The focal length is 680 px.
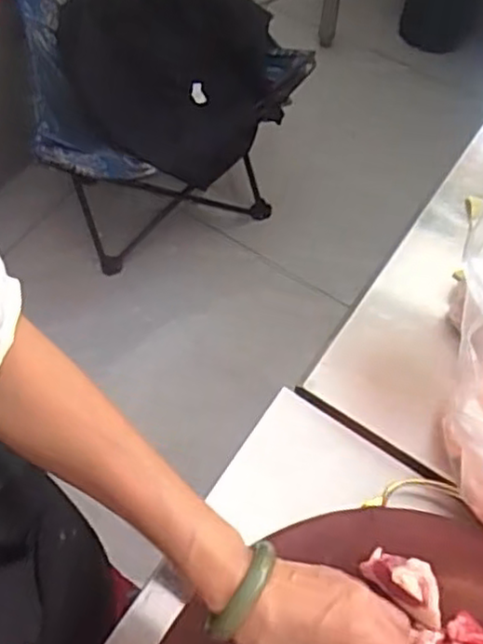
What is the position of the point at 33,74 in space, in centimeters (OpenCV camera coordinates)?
(-39.2, -46.5, 122.8)

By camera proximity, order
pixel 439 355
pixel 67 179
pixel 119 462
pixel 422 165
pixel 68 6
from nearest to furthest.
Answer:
pixel 119 462, pixel 439 355, pixel 68 6, pixel 67 179, pixel 422 165

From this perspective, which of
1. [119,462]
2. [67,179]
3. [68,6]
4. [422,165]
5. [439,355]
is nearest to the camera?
[119,462]

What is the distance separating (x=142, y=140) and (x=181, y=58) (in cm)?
23.5

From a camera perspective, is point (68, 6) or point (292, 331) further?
point (292, 331)

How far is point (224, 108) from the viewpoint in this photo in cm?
147.5

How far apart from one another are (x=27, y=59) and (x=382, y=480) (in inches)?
40.11

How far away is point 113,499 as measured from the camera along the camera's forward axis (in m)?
0.427

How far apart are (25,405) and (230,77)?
4.023ft

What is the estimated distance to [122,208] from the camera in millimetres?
2193

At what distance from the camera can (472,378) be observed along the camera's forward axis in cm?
43.8

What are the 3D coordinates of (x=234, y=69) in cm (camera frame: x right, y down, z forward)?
(-1.6, -55.7, 146.2)

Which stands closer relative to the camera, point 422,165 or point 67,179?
point 67,179

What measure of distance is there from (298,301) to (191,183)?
1.453 ft

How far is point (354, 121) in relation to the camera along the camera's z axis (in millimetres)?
2012

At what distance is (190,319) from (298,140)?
0.665 metres

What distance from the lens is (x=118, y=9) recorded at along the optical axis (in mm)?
1452

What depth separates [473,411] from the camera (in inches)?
17.33

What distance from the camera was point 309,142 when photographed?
6.508 ft

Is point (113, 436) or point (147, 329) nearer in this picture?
point (113, 436)

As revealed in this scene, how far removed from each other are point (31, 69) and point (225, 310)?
0.734 m

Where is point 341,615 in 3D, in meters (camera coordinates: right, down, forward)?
(0.059, 0.174, 0.434)

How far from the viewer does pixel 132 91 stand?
1463mm
